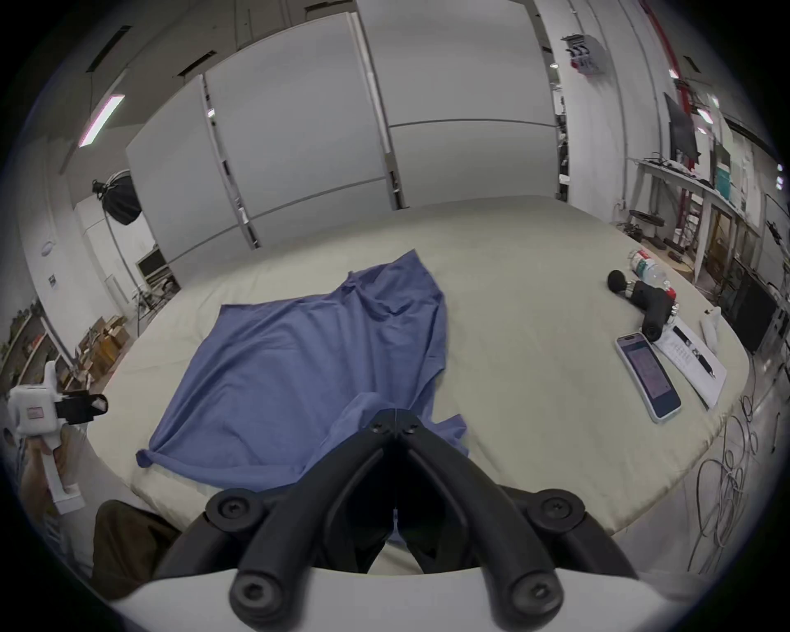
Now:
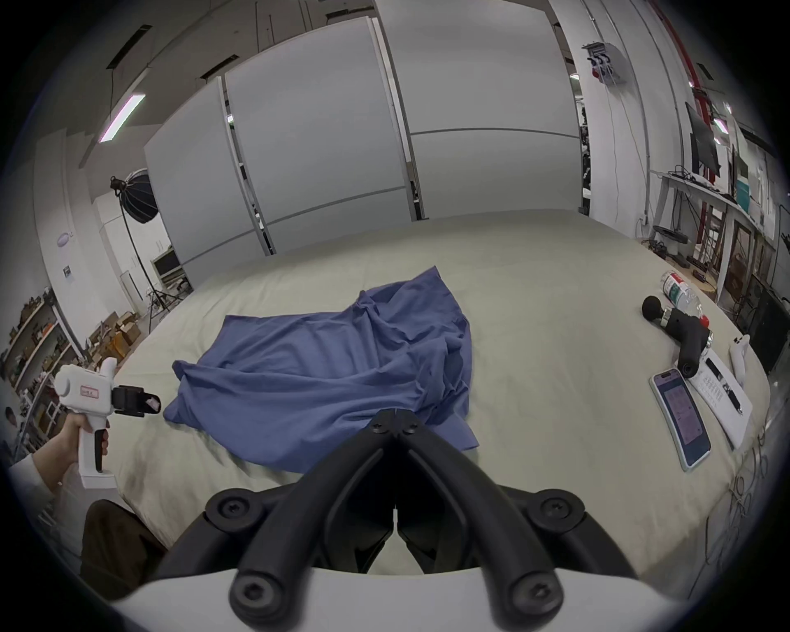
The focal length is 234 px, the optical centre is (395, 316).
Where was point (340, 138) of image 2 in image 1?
[322, 132]
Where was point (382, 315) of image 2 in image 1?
[369, 292]
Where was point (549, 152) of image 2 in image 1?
[526, 141]
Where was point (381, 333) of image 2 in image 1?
[369, 307]
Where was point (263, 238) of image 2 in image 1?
[248, 232]
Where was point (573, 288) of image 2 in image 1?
[542, 266]
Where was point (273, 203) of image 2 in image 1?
[256, 197]
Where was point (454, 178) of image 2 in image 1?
[433, 167]
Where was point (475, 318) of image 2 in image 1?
[450, 292]
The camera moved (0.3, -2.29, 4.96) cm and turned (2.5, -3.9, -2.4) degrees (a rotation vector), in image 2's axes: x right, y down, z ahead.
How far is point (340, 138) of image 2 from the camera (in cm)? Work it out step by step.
Same point in image 1: (322, 132)
Lens distortion: too large to triangulate
Depth ≈ 105.7 cm
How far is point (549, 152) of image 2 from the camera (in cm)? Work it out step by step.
Same point in image 1: (526, 141)
Lens distortion: too large to triangulate
Depth ≈ 102.4 cm
